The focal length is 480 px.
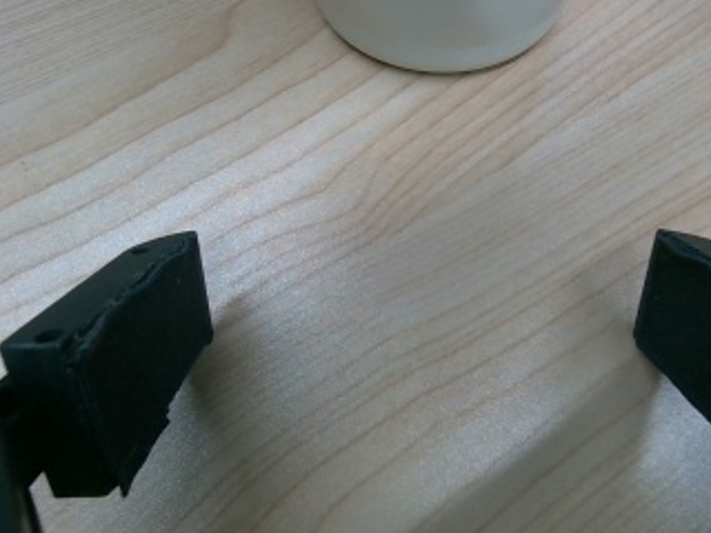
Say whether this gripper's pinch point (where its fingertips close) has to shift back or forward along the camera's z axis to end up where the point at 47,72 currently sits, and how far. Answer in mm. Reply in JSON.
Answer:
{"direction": "forward", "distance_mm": 21}

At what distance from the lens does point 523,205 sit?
0.109 meters

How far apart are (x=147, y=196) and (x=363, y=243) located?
0.052 meters

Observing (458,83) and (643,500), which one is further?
(458,83)

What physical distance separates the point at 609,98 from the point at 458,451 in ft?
0.315

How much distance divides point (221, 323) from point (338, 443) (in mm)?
35

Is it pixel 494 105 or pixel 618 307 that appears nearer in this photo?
pixel 618 307

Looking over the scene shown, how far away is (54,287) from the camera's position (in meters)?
0.108

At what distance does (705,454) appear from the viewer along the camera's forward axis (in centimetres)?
8.6

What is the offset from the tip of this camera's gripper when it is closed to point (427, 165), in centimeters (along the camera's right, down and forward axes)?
(-0.1, -2.6, 0.4)

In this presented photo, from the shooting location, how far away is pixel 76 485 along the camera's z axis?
2.56 inches

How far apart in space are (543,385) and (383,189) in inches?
2.17

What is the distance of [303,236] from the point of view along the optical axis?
10.9cm

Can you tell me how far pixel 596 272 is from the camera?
0.334 feet

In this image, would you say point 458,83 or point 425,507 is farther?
point 458,83

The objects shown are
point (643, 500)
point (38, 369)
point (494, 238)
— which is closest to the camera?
point (38, 369)

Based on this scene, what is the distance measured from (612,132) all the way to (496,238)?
0.143 ft

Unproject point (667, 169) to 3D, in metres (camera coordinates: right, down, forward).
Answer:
(0.076, -0.023, 0.111)

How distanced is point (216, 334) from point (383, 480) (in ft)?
0.145

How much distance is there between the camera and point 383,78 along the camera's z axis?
12.5 centimetres

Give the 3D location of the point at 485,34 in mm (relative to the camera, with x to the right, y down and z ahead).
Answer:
(31, -55, 112)

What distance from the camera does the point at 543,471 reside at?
3.43 inches

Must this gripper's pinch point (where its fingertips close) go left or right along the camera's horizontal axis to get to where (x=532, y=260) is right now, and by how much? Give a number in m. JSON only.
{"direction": "right", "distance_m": 0.021}

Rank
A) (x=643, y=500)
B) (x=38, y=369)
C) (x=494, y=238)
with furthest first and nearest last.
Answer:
(x=494, y=238), (x=643, y=500), (x=38, y=369)

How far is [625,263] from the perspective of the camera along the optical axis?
4.03 inches

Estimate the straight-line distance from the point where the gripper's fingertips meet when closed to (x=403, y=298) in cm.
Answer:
1.3

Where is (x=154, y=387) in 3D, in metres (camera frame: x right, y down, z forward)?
(-0.030, 0.018, 0.075)
